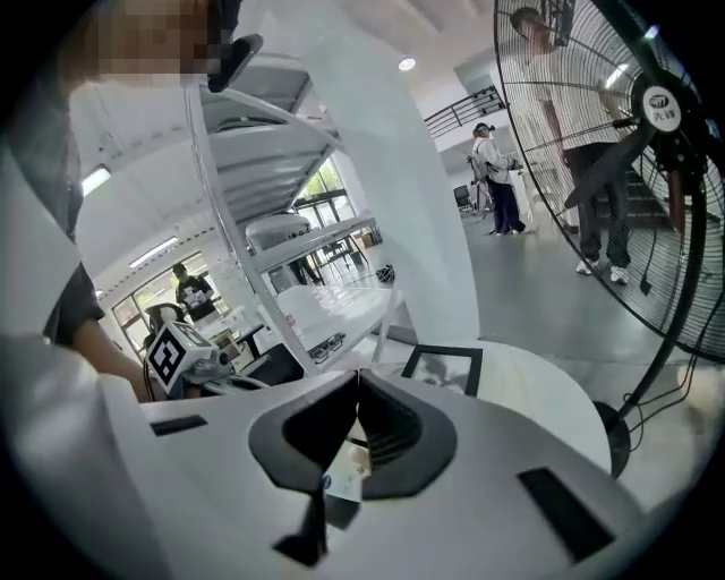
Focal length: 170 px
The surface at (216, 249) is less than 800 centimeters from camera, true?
Yes.
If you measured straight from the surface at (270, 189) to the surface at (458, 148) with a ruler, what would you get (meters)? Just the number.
5.232
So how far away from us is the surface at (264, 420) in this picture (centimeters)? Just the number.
4.5
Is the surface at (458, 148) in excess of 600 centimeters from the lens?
No.
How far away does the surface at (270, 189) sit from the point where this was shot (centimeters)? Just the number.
89.8
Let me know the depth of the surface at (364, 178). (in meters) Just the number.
0.529
